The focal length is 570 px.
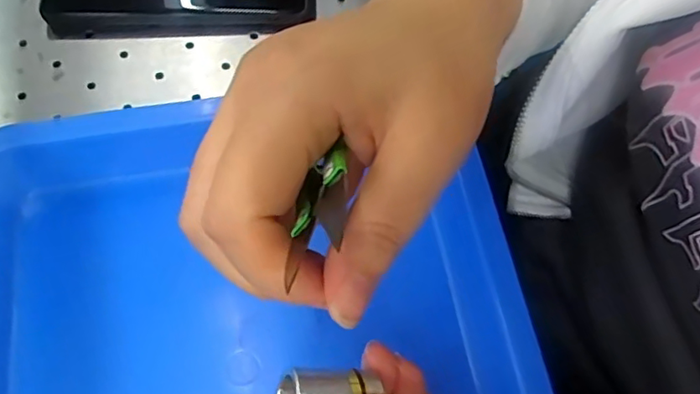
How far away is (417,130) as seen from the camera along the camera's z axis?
0.503ft

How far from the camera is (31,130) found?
0.936ft

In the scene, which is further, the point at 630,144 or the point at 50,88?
the point at 50,88

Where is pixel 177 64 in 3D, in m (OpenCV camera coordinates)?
(-0.103, -0.078, 0.346)

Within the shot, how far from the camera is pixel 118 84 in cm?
33.8

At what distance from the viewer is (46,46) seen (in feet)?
1.156

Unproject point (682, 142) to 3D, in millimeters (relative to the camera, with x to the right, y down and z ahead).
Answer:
(126, -20, 221)

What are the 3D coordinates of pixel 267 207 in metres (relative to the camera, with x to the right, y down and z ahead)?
(-0.020, 0.003, 0.138)

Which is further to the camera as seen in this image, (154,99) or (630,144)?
(154,99)

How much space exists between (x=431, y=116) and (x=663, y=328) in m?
0.176

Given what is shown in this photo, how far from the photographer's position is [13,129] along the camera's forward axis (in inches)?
11.16

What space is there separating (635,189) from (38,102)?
0.317 metres

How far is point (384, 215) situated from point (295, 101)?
37 mm

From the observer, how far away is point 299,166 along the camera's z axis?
0.142m

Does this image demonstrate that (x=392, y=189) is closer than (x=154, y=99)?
Yes

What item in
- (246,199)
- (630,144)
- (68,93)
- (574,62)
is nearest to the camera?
(246,199)

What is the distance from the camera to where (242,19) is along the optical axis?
0.355 meters

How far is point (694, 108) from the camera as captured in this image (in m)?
0.217

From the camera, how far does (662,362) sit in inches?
10.20

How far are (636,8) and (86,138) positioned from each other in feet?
0.810

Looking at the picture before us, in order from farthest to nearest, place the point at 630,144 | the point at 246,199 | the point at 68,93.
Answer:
1. the point at 68,93
2. the point at 630,144
3. the point at 246,199

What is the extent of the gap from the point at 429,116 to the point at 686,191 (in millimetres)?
125
